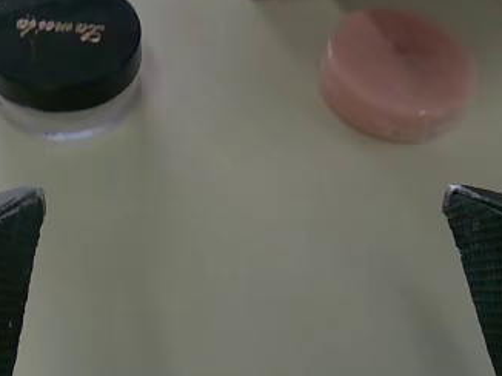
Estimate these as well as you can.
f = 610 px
Q1. Identify the pink disc and give its position relative to the camera as x, y, z in cm, using the axes x right, y down, z forward.
A1. (7.1, -2.2, 20.9)

